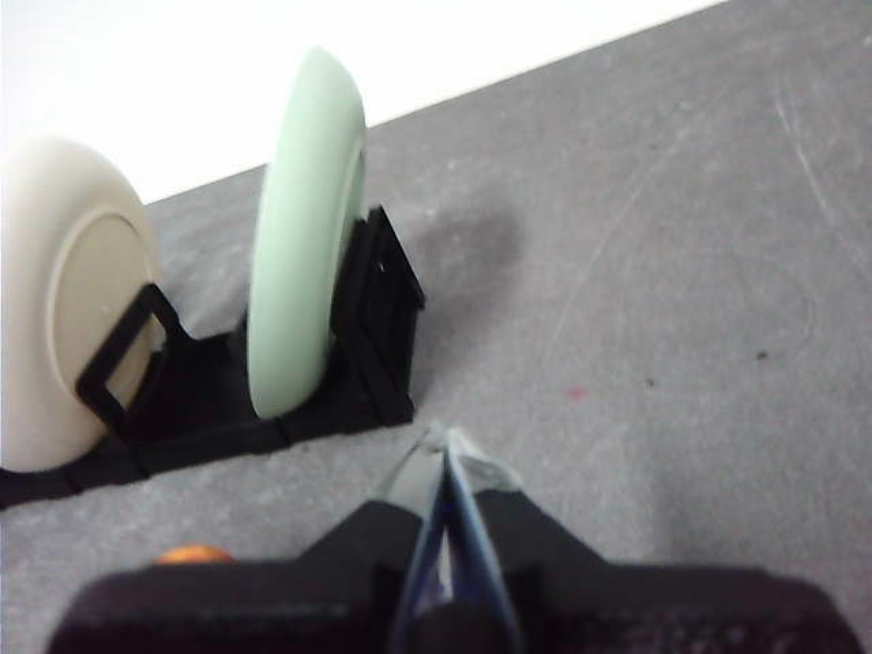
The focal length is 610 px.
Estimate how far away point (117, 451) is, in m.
0.38
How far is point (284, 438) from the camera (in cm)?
36.2
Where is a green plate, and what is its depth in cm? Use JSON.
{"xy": [307, 233], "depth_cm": 25.8}
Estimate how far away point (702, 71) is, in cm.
56.0
